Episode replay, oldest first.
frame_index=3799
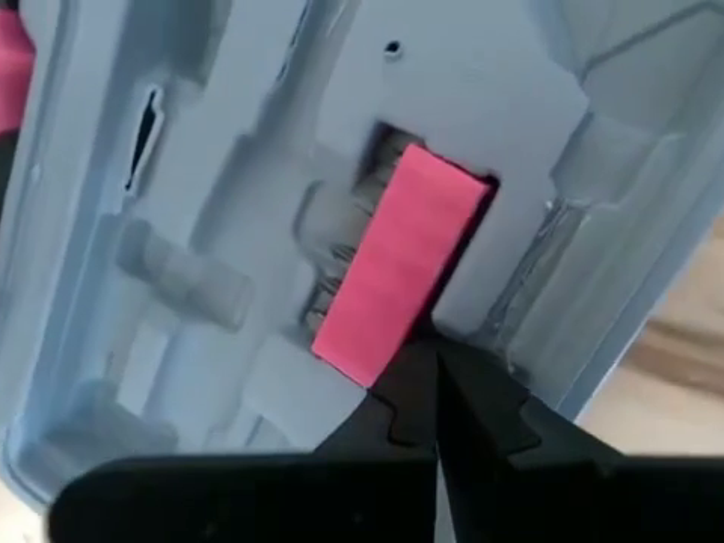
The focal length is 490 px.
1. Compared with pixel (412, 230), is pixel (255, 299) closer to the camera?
no
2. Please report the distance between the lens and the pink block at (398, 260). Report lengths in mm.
94
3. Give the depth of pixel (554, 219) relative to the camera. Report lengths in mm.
85
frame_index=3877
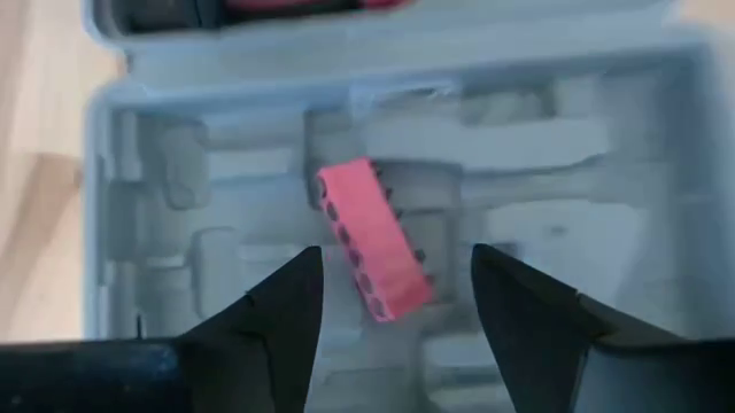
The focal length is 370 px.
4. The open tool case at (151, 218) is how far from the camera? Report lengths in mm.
126
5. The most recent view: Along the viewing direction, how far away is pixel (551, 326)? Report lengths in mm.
68
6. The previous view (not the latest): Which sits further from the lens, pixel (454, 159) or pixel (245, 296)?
pixel (245, 296)
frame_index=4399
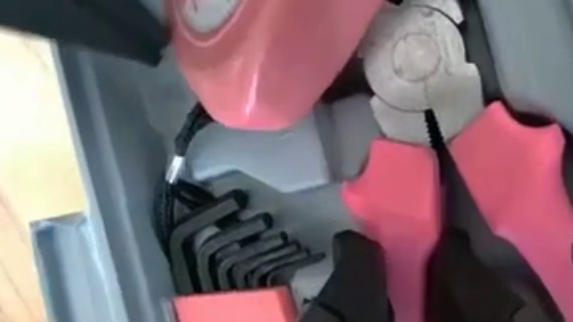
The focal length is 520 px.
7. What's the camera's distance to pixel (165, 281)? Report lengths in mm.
130
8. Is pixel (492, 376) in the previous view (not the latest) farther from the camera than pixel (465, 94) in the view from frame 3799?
yes
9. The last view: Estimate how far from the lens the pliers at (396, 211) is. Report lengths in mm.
96
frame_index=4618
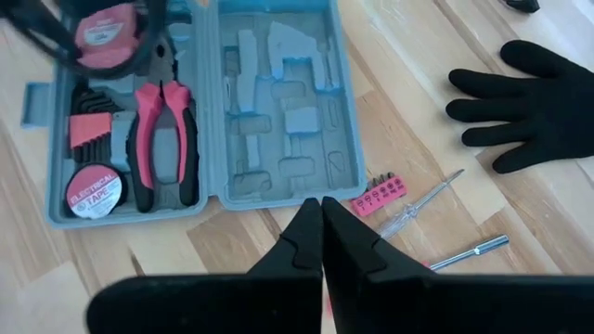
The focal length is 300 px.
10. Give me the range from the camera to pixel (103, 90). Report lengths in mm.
261
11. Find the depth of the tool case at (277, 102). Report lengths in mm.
278
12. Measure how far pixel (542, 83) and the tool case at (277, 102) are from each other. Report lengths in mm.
261
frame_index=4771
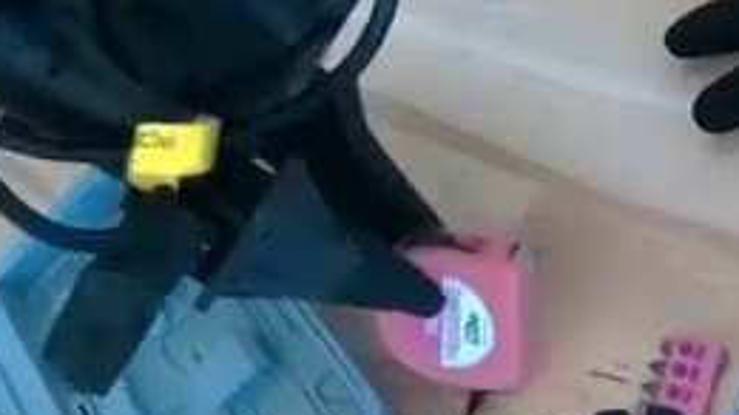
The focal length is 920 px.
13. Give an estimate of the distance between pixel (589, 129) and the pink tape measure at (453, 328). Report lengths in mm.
105
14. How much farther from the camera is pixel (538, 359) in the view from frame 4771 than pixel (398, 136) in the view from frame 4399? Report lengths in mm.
245
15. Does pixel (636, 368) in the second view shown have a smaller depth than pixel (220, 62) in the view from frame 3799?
yes
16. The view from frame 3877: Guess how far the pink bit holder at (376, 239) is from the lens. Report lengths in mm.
110
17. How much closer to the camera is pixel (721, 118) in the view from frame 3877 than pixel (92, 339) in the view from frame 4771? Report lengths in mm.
158
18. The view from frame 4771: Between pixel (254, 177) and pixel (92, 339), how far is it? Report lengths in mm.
64
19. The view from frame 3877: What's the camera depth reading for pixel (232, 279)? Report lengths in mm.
124
